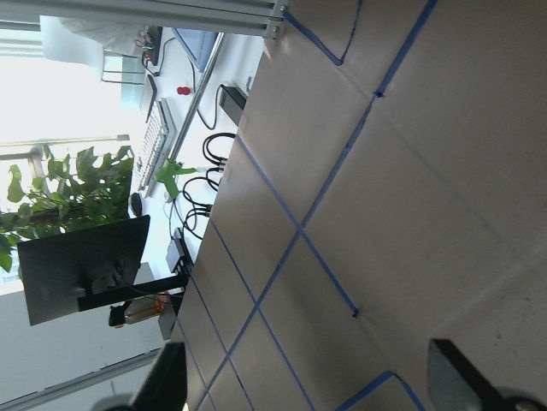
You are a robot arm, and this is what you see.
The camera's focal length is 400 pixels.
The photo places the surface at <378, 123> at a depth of 476 mm.
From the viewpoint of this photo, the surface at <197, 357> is 1147 mm away.
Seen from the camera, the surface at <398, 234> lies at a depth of 477 mm.
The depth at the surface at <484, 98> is 371 mm.
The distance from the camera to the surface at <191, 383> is 1231 mm.
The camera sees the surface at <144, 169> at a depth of 1389 mm.
